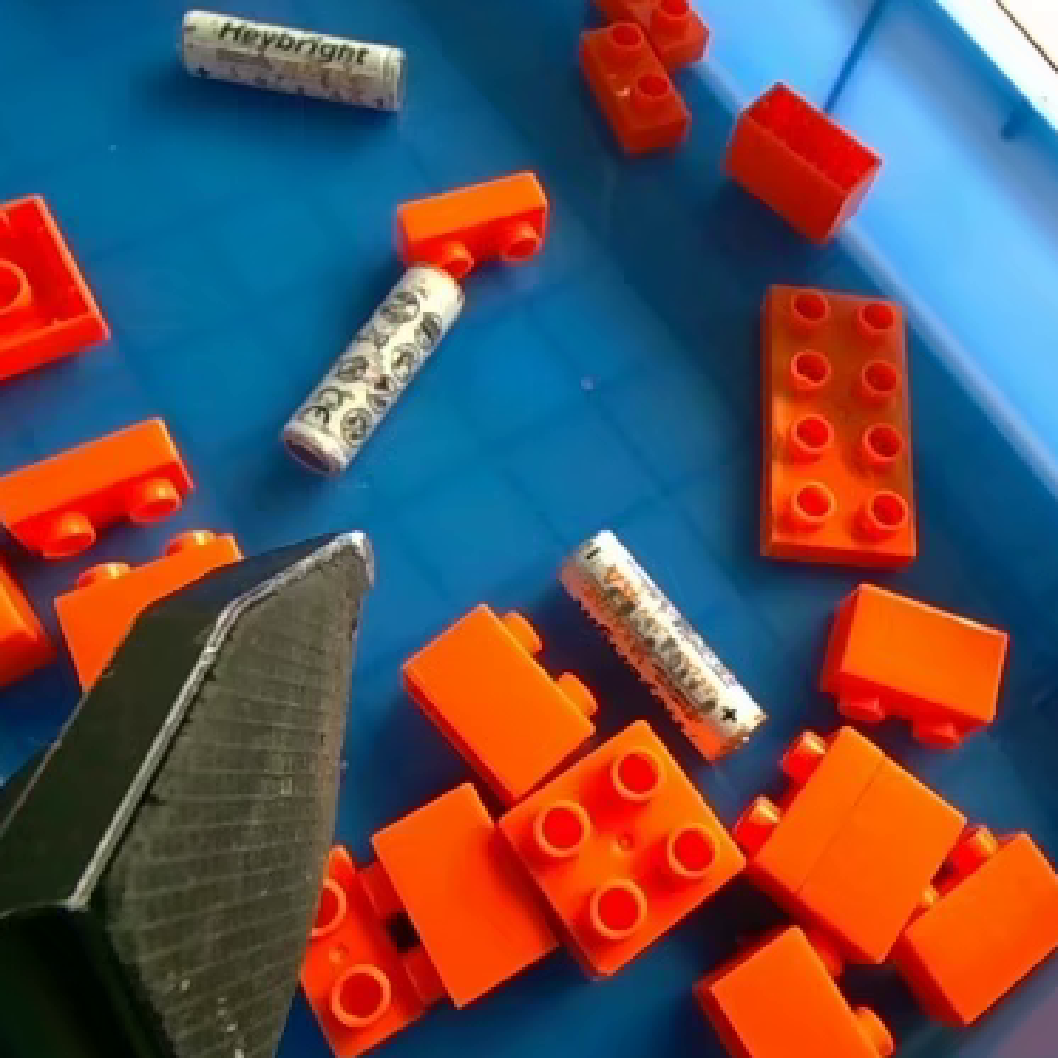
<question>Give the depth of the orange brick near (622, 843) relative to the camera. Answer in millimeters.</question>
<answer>171 mm</answer>
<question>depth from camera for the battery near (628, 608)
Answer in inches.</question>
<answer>7.5 in</answer>
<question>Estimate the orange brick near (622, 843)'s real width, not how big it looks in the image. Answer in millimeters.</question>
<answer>28 mm</answer>
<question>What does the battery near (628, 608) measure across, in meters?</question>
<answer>0.012 m</answer>
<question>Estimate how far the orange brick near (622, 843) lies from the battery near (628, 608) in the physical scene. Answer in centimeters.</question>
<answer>3.9 cm</answer>
